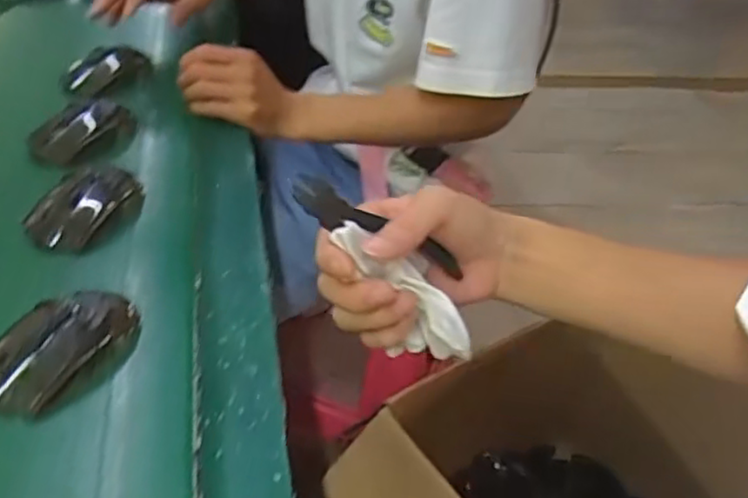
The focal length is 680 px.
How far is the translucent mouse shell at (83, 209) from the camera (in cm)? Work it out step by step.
Edge pixels: (34, 246), (132, 173)
Actual span ≈ 10.0 cm
Span in the image = √((132 − 34)² + (246 − 173)²) = 122 px
Depth = focal length × actual span ÷ span in the image = 680 × 10.0 ÷ 122 = 55.7 cm
